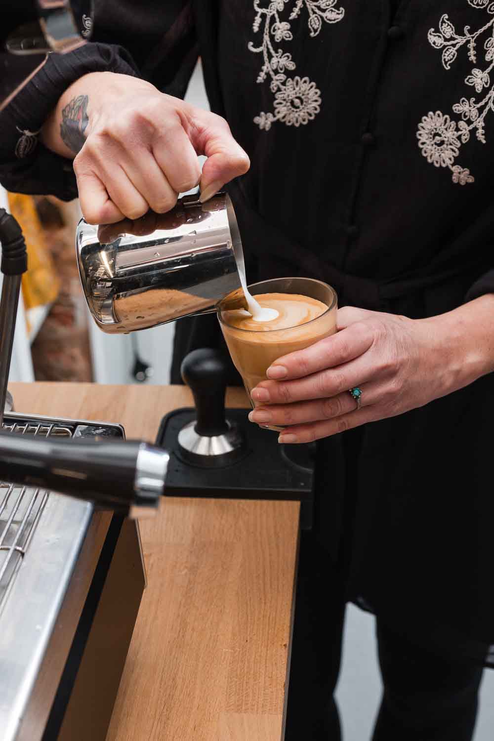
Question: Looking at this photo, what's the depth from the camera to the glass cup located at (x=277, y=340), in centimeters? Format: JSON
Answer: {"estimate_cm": 78.0}

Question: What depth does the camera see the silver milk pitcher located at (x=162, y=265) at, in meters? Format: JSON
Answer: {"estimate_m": 0.758}

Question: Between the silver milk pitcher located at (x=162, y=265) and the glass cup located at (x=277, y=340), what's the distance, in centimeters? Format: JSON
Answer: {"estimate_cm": 9.6}

